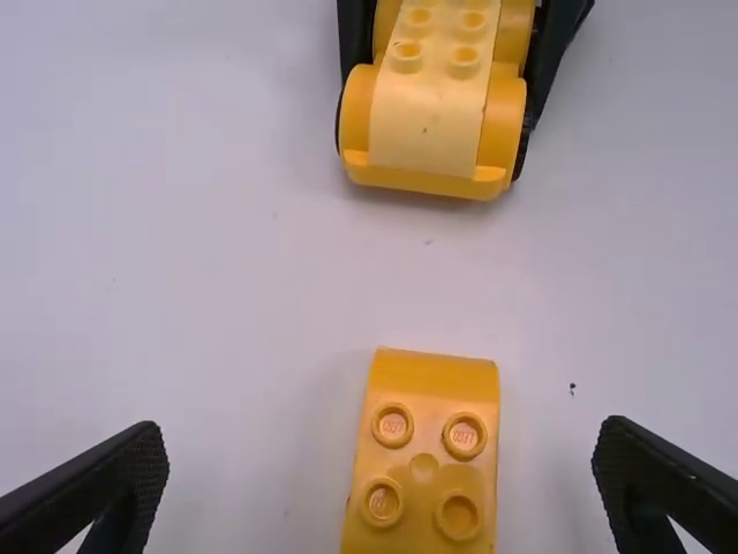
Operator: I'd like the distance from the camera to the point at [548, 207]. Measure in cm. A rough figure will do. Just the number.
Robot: 15
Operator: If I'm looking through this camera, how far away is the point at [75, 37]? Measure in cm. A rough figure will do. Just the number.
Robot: 21
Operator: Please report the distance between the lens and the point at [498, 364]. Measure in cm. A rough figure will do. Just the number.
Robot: 13
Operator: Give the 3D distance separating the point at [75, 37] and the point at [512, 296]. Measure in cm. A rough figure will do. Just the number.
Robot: 23
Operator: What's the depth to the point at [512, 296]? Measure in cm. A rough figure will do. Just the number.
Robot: 14
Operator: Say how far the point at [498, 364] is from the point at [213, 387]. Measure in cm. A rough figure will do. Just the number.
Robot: 8
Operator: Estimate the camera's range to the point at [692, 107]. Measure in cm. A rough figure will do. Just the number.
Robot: 17
